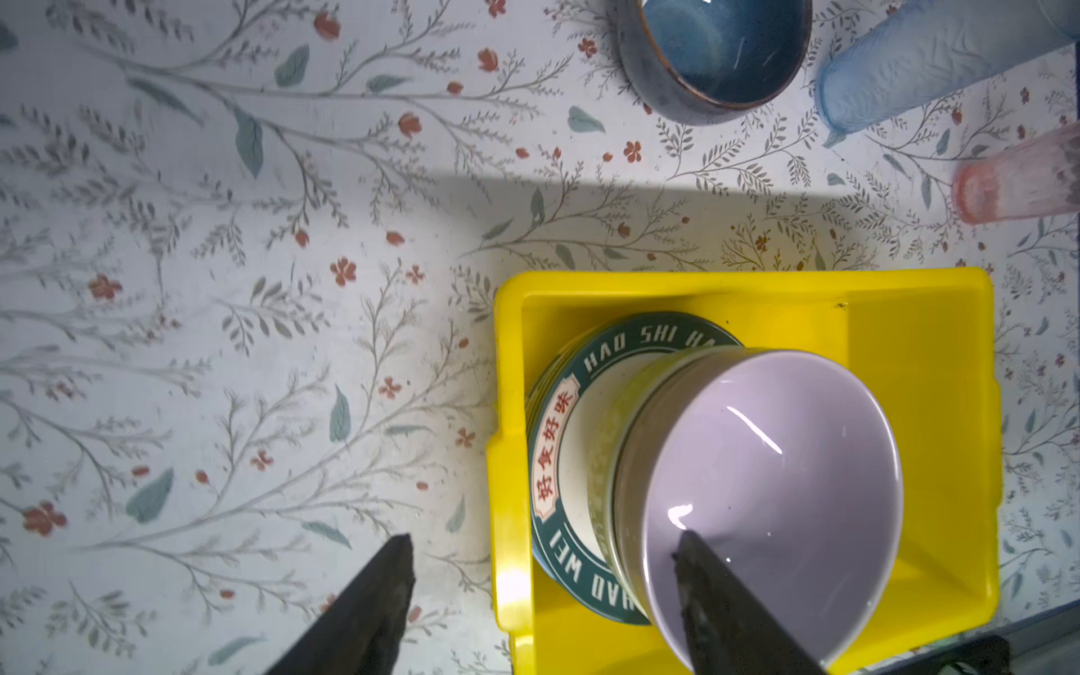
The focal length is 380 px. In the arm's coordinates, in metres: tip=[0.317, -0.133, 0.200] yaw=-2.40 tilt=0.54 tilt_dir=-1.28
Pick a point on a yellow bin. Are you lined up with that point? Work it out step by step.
Yellow bin: pixel (905, 327)
Spot straight below the gripper: (487, 453)
Gap right in the image ≈ 0.353 m
Gap up in the image ≈ 0.062 m
Image right, in the arm's axes = (cos(yaw), sin(yaw)) = (cos(-2.40), sin(-2.40)) = (-0.737, -0.675)
Image up, in the arm's axes = (-sin(yaw), cos(yaw)) = (0.675, -0.737)
Move = gap right × image right + gap up × image up = 0.353 × (-0.737, -0.675) + 0.062 × (0.675, -0.737) = (-0.218, -0.284) m
Target = tip + move = (0.317, -0.133) + (-0.218, -0.284) = (0.099, -0.417) m
Length of the move = √((-0.218)² + (-0.284)²) = 0.358 m
Lined up (within 0.02 m)? 0.358 ≥ 0.02, so no
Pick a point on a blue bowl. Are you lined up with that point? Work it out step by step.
Blue bowl: pixel (710, 54)
Spot straight below the gripper: (487, 453)
Gap right in the image ≈ 0.197 m
Gap up in the image ≈ 0.275 m
Image right, in the arm's axes = (cos(yaw), sin(yaw)) = (cos(-2.40), sin(-2.40)) = (-0.737, -0.675)
Image up, in the arm's axes = (-sin(yaw), cos(yaw)) = (0.675, -0.737)
Move = gap right × image right + gap up × image up = 0.197 × (-0.737, -0.675) + 0.275 × (0.675, -0.737) = (0.040, -0.336) m
Target = tip + move = (0.317, -0.133) + (0.040, -0.336) = (0.357, -0.469) m
Length of the move = √(0.040² + (-0.336)²) = 0.338 m
Lined up (within 0.02 m)? 0.338 ≥ 0.02, so no
